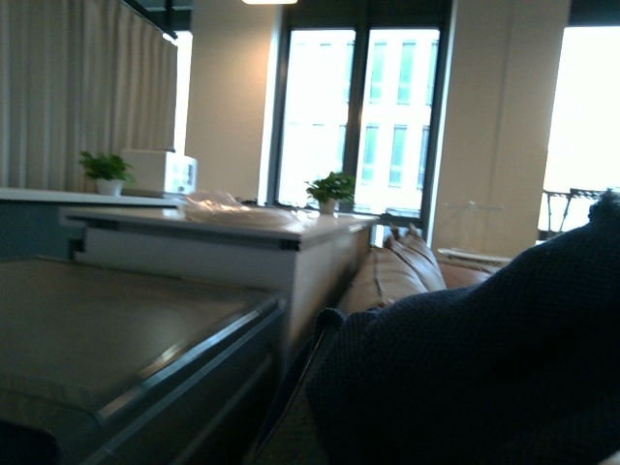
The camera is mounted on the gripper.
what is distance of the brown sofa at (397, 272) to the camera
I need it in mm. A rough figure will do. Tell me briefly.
Maybe 921 millimetres.

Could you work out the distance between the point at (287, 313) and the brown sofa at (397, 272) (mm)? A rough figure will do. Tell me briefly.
Close to 320 millimetres.

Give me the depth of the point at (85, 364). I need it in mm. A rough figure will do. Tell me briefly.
Depth: 351 millimetres.

